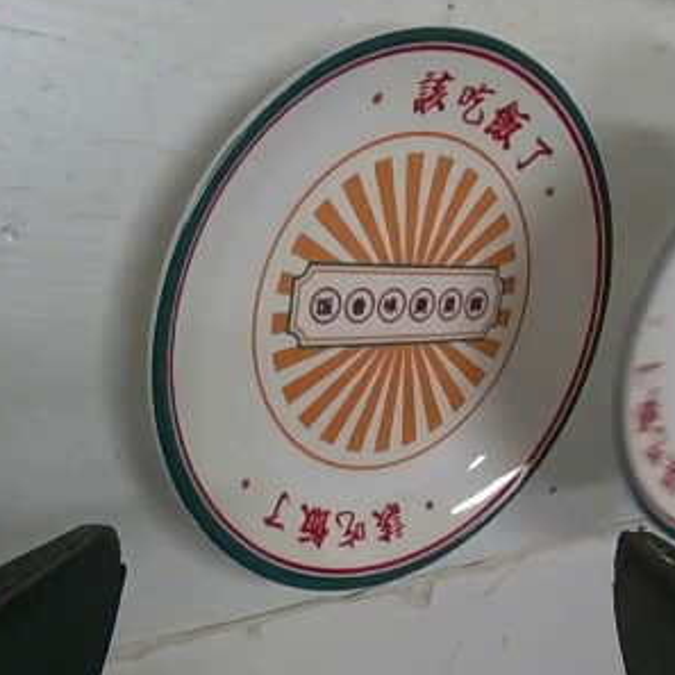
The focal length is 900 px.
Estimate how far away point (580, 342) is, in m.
0.34
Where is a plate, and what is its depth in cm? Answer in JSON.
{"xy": [382, 294], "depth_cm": 28.5}
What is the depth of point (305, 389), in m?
0.28
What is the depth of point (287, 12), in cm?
23.4
